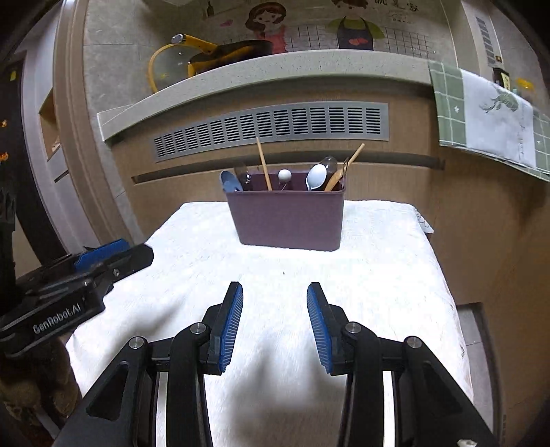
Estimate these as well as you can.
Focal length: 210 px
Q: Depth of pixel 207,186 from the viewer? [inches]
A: 20.5 in
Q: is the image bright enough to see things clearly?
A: yes, it's well lit overall, though the edges and corners are darker.
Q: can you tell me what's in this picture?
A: a robot gripper with black and blue fingers reaches over a white surface toward a purple container of utensils, with a curved ledge holding a pan and a cloth behind it.
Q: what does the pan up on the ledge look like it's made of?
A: dark metal
